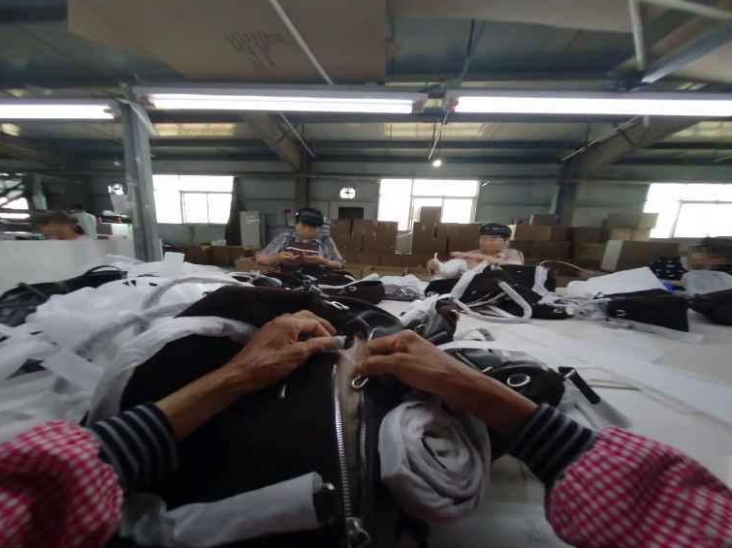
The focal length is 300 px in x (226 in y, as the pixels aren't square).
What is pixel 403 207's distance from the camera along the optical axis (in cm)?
631.6

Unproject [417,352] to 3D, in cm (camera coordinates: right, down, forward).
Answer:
(4.8, 9.9, 29.0)

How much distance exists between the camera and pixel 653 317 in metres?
1.036

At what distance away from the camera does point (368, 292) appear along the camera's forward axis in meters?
1.142

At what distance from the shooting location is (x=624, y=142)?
478.2 centimetres

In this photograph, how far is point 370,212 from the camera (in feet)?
19.962

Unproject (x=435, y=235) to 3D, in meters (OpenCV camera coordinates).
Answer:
(1.332, -0.989, 5.983)

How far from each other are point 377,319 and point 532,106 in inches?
61.09

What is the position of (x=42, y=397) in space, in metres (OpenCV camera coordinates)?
(-0.466, 0.236, 0.415)

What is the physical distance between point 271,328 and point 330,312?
10.2 cm

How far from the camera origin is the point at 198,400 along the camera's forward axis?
229 millimetres

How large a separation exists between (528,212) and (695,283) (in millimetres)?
5985

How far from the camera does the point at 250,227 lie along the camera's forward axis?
685.9cm

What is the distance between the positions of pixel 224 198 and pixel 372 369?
8.745 m

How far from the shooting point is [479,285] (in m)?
1.254

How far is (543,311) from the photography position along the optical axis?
108.6cm

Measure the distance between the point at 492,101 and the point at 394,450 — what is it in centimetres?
154.3
